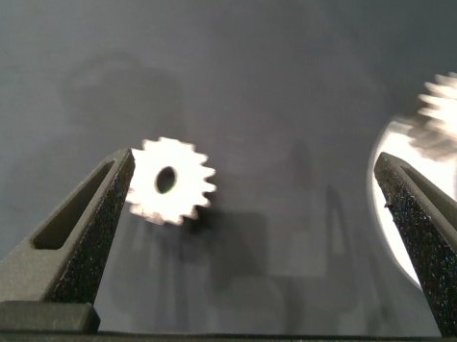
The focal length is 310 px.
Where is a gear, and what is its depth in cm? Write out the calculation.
Location: (164, 204)
Endpoints: (167, 221), (177, 140)
Span in pixels = sqrt((177 - 167)**2 + (221 - 140)**2) = 82 px
Real span ~ 4.1 cm
Depth = focal length * real span / span in pixels = 310 * 4.1 / 82 = 15.5 cm
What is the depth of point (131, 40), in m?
0.190
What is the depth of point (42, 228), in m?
0.081
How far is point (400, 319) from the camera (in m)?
0.175
